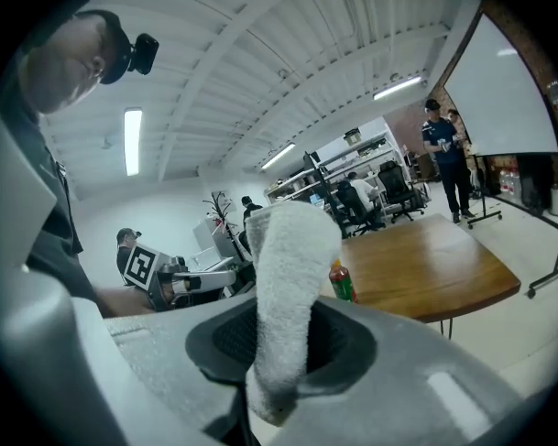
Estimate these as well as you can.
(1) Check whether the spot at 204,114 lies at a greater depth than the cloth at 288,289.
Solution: Yes
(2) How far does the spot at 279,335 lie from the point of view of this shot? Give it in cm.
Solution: 7.1 cm
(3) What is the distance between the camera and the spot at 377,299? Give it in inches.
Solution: 11.8 in
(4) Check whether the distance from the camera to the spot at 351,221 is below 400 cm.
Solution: Yes
